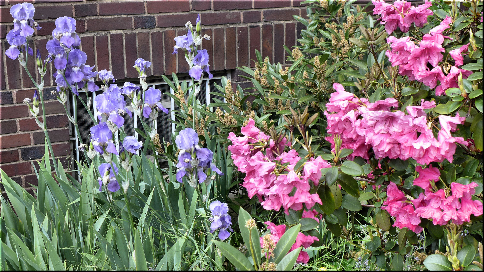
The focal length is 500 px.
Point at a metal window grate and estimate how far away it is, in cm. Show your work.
Pixel: (135, 120)
Endpoints: (72, 129), (220, 92)
Span in the image = sqrt((220 - 72)**2 + (129 - 92)**2) = 153 px
Physical span ~ 70.2 cm
Distance = focal length * physical span / span in the image = 500 * 70.2 / 153 = 229.4 cm
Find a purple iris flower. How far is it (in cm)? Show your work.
Pixel: (220, 219)
Endpoints: (217, 200), (224, 239)
Span in the image = sqrt((224 - 217)**2 + (239 - 200)**2) = 40 px
Physical span ~ 11.3 cm
Distance = focal length * physical span / span in the image = 500 * 11.3 / 40 = 141.2 cm
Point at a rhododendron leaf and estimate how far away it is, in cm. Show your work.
Pixel: (326, 199)
Endpoints: (323, 185), (329, 214)
Span in the image = sqrt((329 - 323)**2 + (214 - 185)**2) = 30 px
Physical span ~ 7.1 cm
Distance = focal length * physical span / span in the image = 500 * 7.1 / 30 = 118.3 cm
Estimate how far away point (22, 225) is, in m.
1.636
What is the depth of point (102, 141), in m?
1.347
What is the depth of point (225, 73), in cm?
235.7
